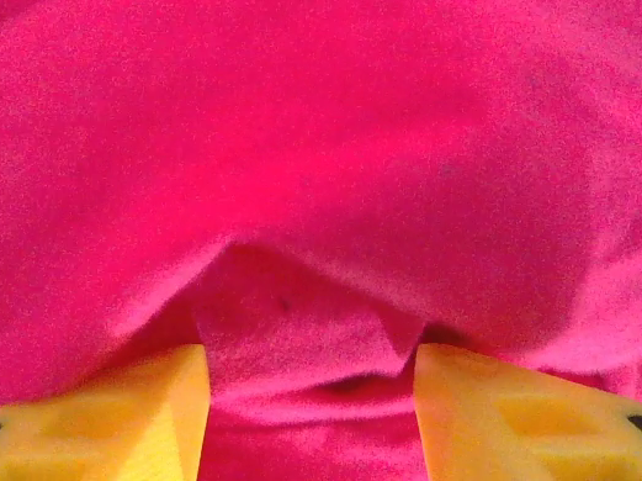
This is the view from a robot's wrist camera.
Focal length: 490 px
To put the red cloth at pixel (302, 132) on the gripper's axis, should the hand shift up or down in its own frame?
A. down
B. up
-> B.
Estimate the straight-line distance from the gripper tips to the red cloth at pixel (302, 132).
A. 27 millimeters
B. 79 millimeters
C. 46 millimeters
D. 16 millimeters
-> C.
